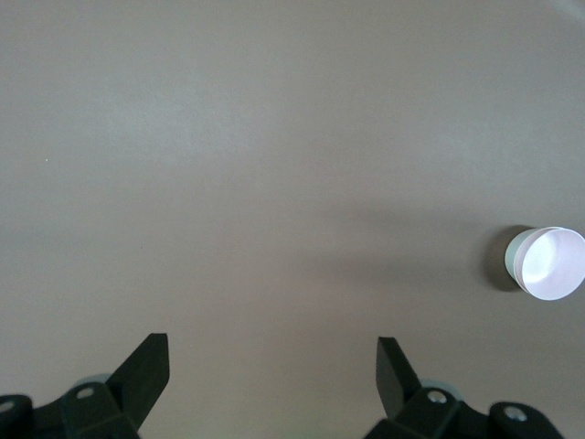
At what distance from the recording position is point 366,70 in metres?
0.562

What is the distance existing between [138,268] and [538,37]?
757 mm

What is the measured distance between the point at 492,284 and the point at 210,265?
19.37 inches

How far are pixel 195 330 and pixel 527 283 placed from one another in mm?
575

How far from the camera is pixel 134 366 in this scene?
0.124 meters

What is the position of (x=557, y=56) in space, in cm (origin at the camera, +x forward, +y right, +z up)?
(56.2, 41.8, 26.7)

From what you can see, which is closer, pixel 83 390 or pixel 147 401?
pixel 83 390

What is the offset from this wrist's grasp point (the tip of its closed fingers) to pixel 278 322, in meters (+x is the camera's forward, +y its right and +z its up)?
(0.462, -0.020, -0.112)

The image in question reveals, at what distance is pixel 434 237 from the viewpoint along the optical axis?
1.986 ft

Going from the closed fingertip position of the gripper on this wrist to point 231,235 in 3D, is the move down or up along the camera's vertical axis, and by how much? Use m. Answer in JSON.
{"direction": "up", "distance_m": 0.042}

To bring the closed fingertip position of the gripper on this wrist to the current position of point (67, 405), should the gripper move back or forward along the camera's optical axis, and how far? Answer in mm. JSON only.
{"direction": "back", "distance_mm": 61}

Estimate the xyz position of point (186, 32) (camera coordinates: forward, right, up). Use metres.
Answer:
(0.550, -0.171, 0.299)

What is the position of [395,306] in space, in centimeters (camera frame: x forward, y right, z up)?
(62.1, 17.6, -14.6)

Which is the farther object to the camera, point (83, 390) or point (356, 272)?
point (356, 272)

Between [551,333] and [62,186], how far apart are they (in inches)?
34.92

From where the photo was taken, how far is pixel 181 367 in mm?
638

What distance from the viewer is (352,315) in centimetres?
62.3

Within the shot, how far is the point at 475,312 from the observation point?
0.624 metres

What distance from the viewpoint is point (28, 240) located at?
1.972 ft

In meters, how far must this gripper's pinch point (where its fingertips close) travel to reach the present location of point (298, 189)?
0.444

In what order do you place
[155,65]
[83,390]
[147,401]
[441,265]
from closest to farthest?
1. [83,390]
2. [147,401]
3. [155,65]
4. [441,265]

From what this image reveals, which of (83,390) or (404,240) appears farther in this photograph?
(404,240)

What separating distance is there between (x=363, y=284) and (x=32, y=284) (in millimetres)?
578

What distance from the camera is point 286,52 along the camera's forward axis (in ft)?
1.826

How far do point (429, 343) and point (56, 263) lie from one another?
670mm

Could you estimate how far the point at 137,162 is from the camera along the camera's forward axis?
1.909 ft

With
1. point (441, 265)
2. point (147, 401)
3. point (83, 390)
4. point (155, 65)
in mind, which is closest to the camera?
point (83, 390)
